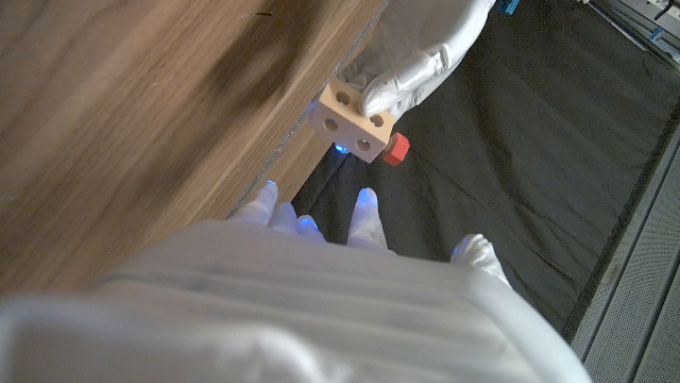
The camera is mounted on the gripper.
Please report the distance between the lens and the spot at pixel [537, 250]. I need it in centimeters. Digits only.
67.8
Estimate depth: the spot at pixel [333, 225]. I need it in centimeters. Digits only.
65.9
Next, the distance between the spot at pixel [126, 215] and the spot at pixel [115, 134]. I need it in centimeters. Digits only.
8.2
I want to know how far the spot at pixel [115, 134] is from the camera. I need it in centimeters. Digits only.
17.2
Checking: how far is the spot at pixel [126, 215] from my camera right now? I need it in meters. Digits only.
0.219
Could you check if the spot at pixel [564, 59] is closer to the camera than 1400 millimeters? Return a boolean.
true
